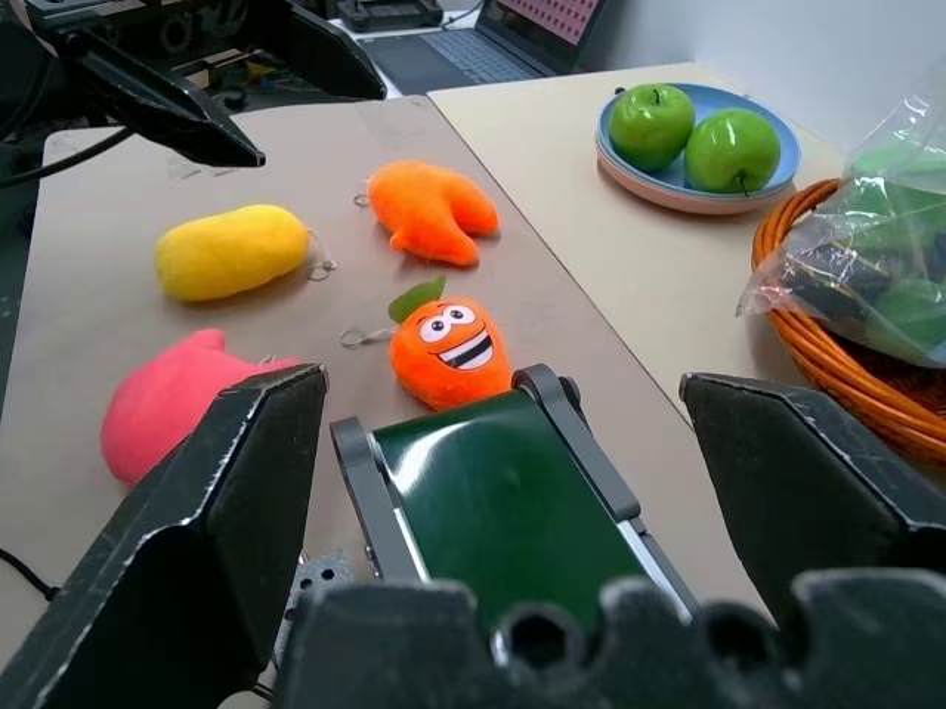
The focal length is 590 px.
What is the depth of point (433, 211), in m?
0.443
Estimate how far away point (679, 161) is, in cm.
55.1
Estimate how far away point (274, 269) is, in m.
0.408
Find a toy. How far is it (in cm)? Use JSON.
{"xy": [234, 248], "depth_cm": 39.2}
